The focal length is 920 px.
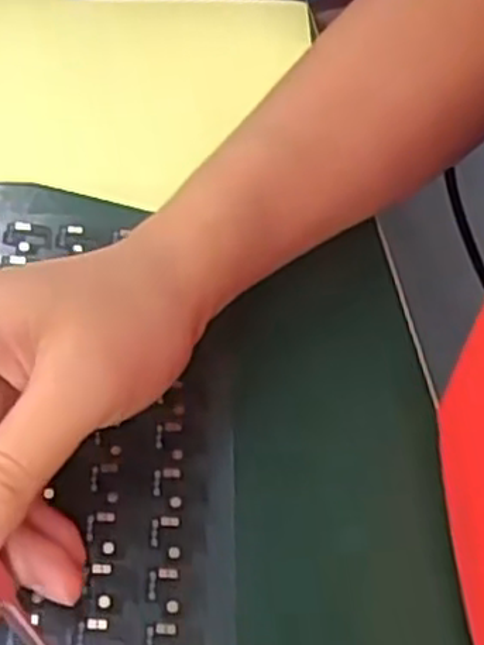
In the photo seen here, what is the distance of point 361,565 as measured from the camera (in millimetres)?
303

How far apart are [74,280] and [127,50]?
0.656 feet

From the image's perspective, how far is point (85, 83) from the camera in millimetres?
424

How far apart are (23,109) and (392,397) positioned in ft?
0.710

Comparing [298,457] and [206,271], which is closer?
[206,271]

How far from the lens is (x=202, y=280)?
11.05 inches

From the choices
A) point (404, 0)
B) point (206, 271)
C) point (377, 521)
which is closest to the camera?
point (206, 271)

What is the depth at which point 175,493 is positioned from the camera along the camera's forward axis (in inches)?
11.85

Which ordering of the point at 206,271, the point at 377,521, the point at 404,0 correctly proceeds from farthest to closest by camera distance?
the point at 404,0
the point at 377,521
the point at 206,271

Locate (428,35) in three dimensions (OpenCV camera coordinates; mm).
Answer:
(68, -105, 335)

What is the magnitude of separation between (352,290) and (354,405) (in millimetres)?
45

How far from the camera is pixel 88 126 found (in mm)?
435

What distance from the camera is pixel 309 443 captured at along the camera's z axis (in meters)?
0.321

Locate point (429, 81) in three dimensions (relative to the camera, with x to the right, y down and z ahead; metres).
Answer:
(0.067, -0.087, 0.331)

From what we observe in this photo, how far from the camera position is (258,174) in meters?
0.302

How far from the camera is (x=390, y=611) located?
11.78 inches

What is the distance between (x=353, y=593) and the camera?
0.978 ft

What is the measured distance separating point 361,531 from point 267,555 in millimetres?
33

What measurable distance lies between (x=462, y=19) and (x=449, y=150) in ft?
0.164

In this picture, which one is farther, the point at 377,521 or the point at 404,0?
the point at 404,0

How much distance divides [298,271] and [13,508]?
14.8 cm

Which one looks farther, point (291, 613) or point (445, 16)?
point (445, 16)

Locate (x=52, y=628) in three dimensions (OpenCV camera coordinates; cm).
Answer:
(-5.6, 8.9, 27.4)
